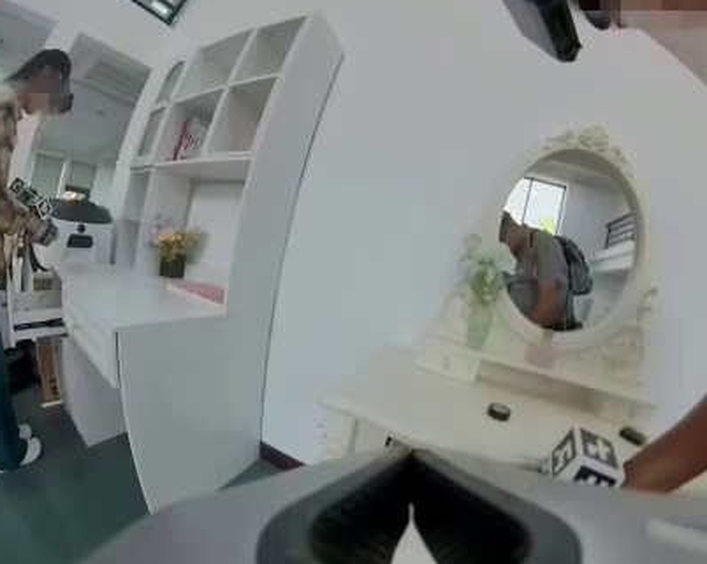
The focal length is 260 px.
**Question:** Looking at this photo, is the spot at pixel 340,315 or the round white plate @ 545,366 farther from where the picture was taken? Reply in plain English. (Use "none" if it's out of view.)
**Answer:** none

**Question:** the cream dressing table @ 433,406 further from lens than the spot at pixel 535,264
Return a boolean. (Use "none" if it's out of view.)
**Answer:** False

